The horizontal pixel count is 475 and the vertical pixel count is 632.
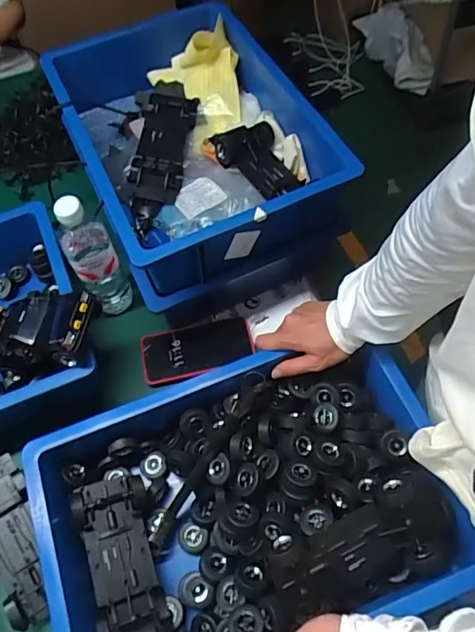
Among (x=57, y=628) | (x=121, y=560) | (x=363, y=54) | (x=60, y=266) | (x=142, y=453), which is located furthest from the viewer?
(x=363, y=54)

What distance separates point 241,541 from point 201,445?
0.389ft

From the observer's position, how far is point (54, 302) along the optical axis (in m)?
0.616

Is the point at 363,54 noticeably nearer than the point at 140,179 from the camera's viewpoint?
No

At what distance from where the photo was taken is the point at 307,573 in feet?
1.607

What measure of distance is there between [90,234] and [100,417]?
25.5 cm

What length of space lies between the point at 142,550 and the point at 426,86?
6.219 ft

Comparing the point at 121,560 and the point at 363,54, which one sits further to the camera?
the point at 363,54

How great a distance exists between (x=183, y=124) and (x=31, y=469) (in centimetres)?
52.9

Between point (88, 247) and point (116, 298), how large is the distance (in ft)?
0.344

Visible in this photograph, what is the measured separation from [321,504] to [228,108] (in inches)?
23.59

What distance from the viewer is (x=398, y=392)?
1.931ft

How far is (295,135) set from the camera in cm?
70.5

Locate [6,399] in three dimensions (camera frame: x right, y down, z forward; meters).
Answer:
(-0.284, 0.102, 0.592)

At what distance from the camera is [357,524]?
50.7 centimetres

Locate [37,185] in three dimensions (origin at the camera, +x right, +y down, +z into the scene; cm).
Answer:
(-37.7, -24.6, 90.7)

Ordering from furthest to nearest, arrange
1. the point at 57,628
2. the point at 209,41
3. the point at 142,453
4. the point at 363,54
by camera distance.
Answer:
the point at 363,54, the point at 209,41, the point at 142,453, the point at 57,628

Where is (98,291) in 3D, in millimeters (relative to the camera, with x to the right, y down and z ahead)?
(-205, -36, 712)

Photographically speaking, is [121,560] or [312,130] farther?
[312,130]

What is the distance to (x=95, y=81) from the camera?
88.9cm

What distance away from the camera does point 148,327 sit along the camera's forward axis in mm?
755

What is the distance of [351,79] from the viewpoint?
6.753 feet

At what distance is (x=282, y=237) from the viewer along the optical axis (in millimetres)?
658
